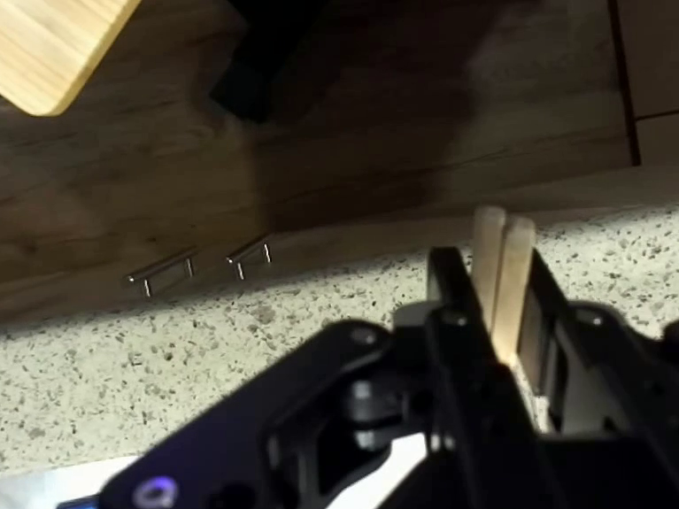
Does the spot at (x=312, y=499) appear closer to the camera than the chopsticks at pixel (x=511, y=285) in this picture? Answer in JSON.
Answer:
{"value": true}
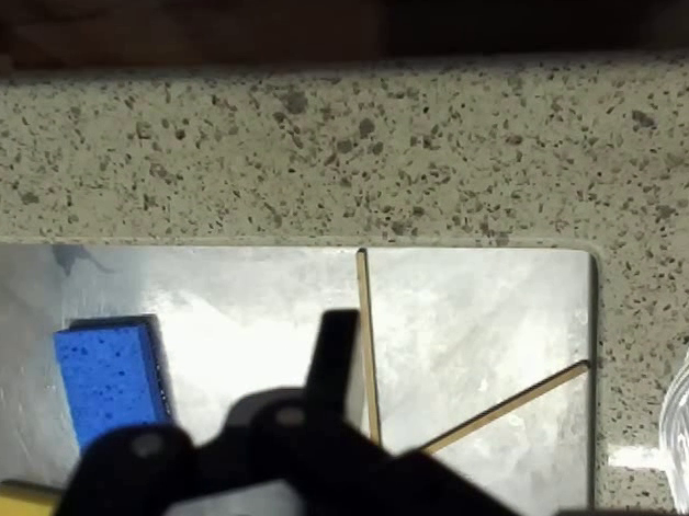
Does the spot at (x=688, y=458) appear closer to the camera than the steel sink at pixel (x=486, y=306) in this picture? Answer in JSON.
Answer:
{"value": true}
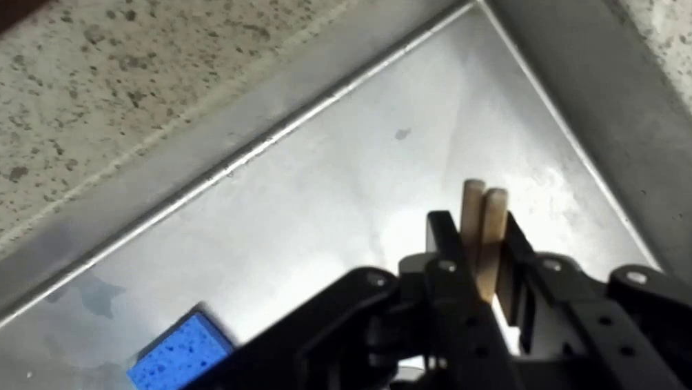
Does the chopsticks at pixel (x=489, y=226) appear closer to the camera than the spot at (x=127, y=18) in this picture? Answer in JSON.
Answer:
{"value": true}
